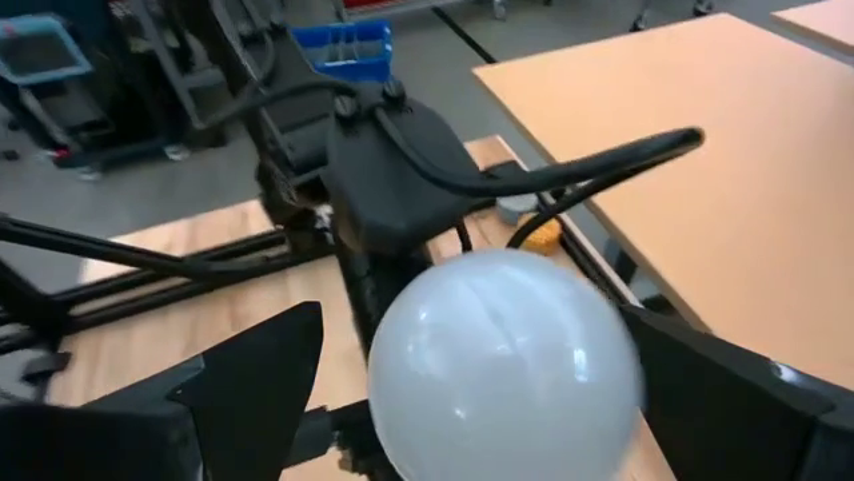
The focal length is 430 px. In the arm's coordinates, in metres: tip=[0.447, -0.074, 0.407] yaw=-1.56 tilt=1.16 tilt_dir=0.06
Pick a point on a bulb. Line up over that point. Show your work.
Bulb: pixel (505, 372)
Where the gripper would land: below the image
Gap right in the image ≈ 0.006 m
Gap up in the image ≈ -0.022 m (as if seen from straight overhead; perspective puts the point's pixel above the landing spot)
Image right, in the arm's axes = (cos(yaw), sin(yaw)) = (cos(-1.56), sin(-1.56)) = (0.011, -1.000)
Image up, in the arm's axes = (-sin(yaw), cos(yaw)) = (1.000, 0.011)
Move = gap right · image right + gap up · image up = 0.006 · (0.011, -1.000) + (-0.022) · (1.000, 0.011) = (-0.022, -0.006) m
Goal = tip + move = (0.447, -0.074) + (-0.022, -0.006) = (0.425, -0.080) m
Distance to move = √((-0.022)² + (-0.006)²) = 0.023 m
Already lined up (within 0.02 m)? 0.023 ≥ 0.02, so no
